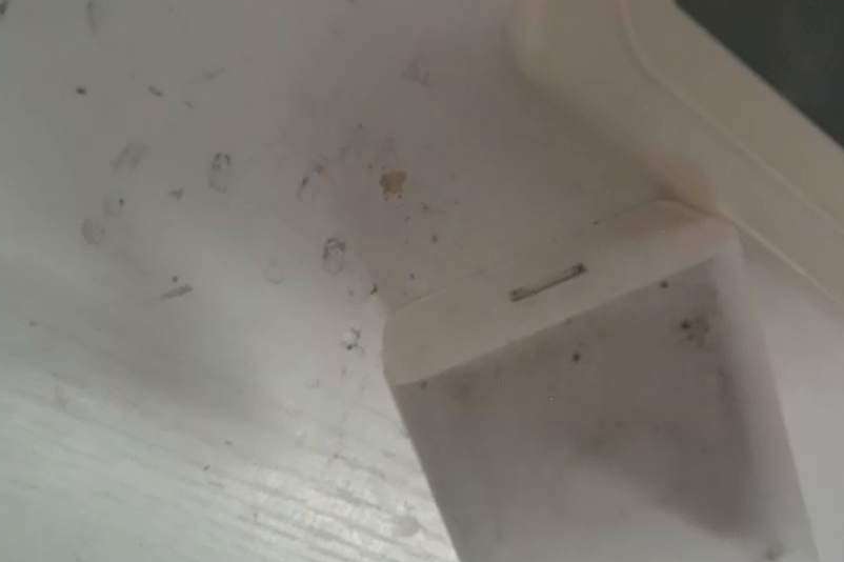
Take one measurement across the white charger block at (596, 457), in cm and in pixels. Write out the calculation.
Physical size ≈ 5.2 cm
Opposite edges: (444, 518), (774, 387)
Size in the image = √((774 − 444)² + (518 − 387)²) = 355 px
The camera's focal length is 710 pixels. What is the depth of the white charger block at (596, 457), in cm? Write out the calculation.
Distance = focal length × physical size ÷ size in the image = 710 × 5.2 ÷ 355 = 10.4 cm
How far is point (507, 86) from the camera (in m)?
0.119
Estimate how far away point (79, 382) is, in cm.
11.7
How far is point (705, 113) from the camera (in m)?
0.106
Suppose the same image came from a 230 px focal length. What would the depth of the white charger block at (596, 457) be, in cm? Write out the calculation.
Distance = focal length × physical size ÷ size in the image = 230 × 5.2 ÷ 355 = 3.4 cm
